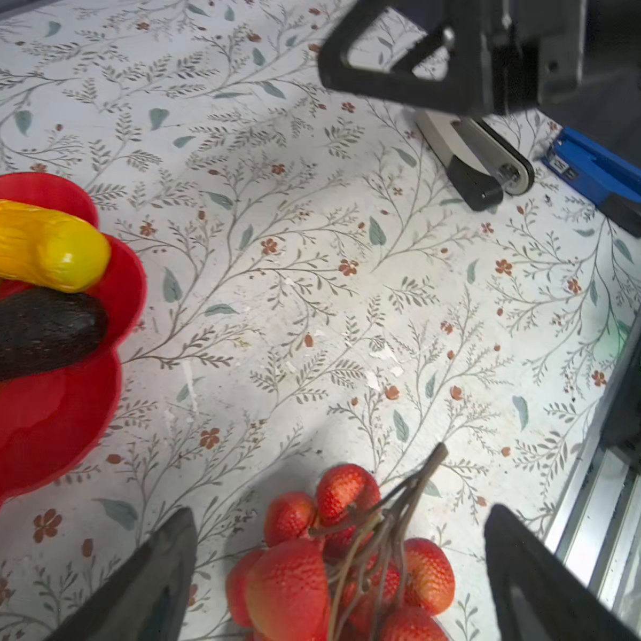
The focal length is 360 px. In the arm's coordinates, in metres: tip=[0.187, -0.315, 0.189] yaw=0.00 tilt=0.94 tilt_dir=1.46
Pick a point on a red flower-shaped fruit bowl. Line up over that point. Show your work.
Red flower-shaped fruit bowl: pixel (27, 435)
Spot straight below the gripper: (303, 522)
Offset right in the image ≈ -0.182 m
Offset up in the image ≈ 0.049 m
Image right, in the arm's axes = (cos(yaw), sin(yaw)) = (cos(0.00), sin(0.00)) = (1.000, 0.000)
Image up, in the arm's axes = (-sin(yaw), cos(yaw)) = (0.000, 1.000)
Move = offset right · image right + offset up · image up = -0.182 · (1.000, 0.000) + 0.049 · (0.000, 1.000) = (-0.182, 0.049) m
New position = tip + move = (0.187, -0.315) + (-0.182, 0.049) = (0.005, -0.266) m
Distance to move = √((-0.182)² + 0.049²) = 0.188 m
Lined up to begin with (within 0.02 m)? 0.188 ≥ 0.02, so no
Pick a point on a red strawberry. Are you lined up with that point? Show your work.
Red strawberry: pixel (287, 584)
Spot straight below the gripper: (303, 522)
Offset right in the image ≈ -0.008 m
Offset up in the image ≈ -0.022 m
Image right, in the arm's axes = (cos(yaw), sin(yaw)) = (cos(0.00), sin(0.00)) = (1.000, 0.000)
Image up, in the arm's axes = (-sin(yaw), cos(yaw)) = (0.000, 1.000)
Move = offset right · image right + offset up · image up = -0.008 · (1.000, 0.000) + (-0.022) · (0.000, 1.000) = (-0.008, -0.022) m
New position = tip + move = (0.187, -0.315) + (-0.008, -0.022) = (0.179, -0.337) m
Distance to move = √((-0.008)² + (-0.022)²) = 0.023 m
Lined up (within 0.02 m)? 0.023 ≥ 0.02, so no
